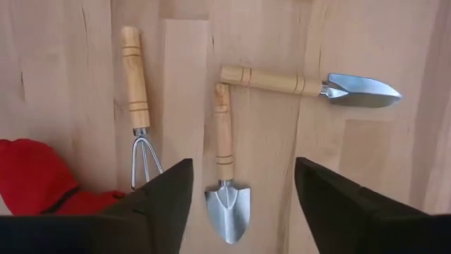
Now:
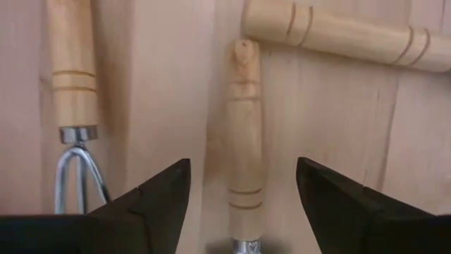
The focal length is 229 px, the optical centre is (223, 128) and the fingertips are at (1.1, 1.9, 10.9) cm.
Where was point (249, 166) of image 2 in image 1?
[225, 144]
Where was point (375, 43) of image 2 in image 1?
[280, 85]
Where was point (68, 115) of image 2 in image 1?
[137, 122]
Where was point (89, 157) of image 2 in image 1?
[147, 142]
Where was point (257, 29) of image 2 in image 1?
[226, 80]
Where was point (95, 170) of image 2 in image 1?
[151, 148]
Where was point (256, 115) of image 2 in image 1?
[227, 120]
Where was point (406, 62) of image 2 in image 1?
[298, 92]
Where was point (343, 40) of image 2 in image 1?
[267, 84]
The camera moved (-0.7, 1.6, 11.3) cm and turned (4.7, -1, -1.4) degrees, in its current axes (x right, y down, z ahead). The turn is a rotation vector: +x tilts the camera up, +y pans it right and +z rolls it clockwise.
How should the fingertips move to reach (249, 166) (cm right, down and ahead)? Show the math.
Match in image 1: (225, 144)
Lens distortion: small
With the camera's turn undone = (225, 144) rotated by (-4.7, 1, 1.4) degrees = (228, 163)
Disparity in x = 228 - 249 = -21 px
Pixels from centre = 228 - 223 = 5 px
Depth = (focal length * move right - pixels from centre * move ahead) / disparity = (229 * (-0.7) - 5 * 11.3) / (-21) = (-160.3 - 56.5) / (-21) = -216.8 / (-21) = 10.3 cm
Right of the camera = (x - centre x) * depth / focal length = (249 - 223) * 10.3 / 229 = 1.2 cm
Down from the camera = (y - centre y) * depth / focal length = (166 - 128) * 10.3 / 229 = 1.7 cm
Offset = (right, down, depth) - fingertips = (1.2, 1.7, 10.3) - (1.1, 1.9, 10.9) = (0.1, -0.2, -0.6) cm
Between the fingers? yes
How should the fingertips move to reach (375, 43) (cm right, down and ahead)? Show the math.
Match in image 1: (280, 85)
Lens distortion: small
With the camera's turn undone = (280, 85) rotated by (-4.7, 1, 1.4) degrees = (284, 105)
Disparity in x = 284 - 375 = -91 px
Pixels from centre = 284 - 223 = 61 px
Depth = (focal length * move right - pixels from centre * move ahead) / disparity = (229 * (-0.7) - 61 * 11.3) / (-91) = (-160.3 - 689.3) / (-91) = -849.6 / (-91) = 9.3 cm
Right of the camera = (x - centre x) * depth / focal length = (375 - 223) * 9.3 / 229 = 6.2 cm
Down from the camera = (y - centre y) * depth / focal length = (43 - 128) * 9.3 / 229 = -3.5 cm
Offset = (right, down, depth) - fingertips = (6.2, -3.5, 9.3) - (1.1, 1.9, 10.9) = (5.1, -5.4, -1.6) cm
Between the fingers? no
